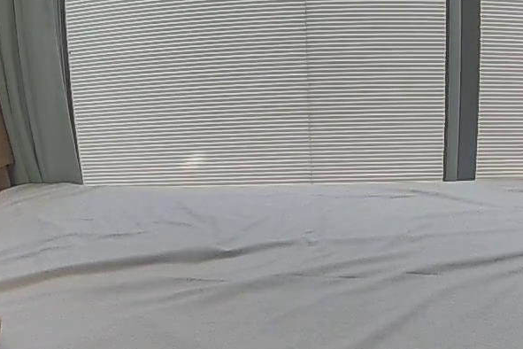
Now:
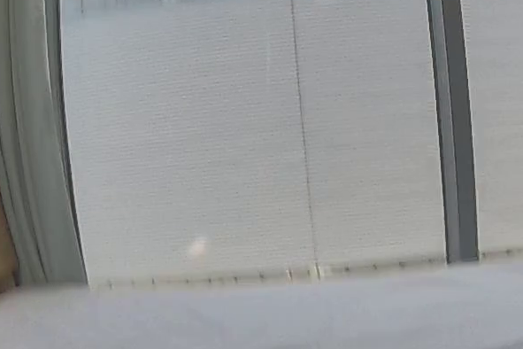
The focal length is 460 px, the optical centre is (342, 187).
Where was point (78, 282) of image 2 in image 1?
[73, 181]
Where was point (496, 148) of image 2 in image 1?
[500, 74]
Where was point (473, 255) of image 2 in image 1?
[470, 179]
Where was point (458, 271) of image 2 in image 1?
[456, 186]
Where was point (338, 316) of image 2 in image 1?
[330, 223]
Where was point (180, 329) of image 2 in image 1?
[173, 227]
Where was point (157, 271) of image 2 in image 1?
[153, 176]
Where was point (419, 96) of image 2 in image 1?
[427, 16]
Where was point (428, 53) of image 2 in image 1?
out of view
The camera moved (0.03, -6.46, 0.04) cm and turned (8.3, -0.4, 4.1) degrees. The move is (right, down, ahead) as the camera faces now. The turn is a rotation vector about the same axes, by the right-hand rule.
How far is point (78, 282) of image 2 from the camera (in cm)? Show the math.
Same point in image 1: (73, 181)
Lens distortion: too large to triangulate
Depth by eye ≈ 148.4 cm
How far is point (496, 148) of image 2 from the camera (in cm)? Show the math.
Same point in image 1: (500, 74)
Lens distortion: too large to triangulate
Depth by eye ≈ 148.7 cm
